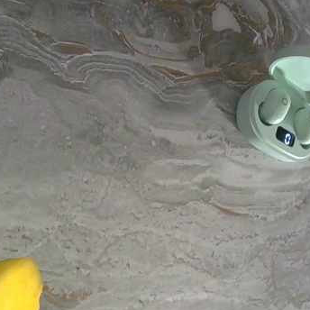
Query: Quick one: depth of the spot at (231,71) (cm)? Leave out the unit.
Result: 20
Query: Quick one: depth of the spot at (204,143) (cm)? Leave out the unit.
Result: 19
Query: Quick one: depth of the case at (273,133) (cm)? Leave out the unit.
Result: 19
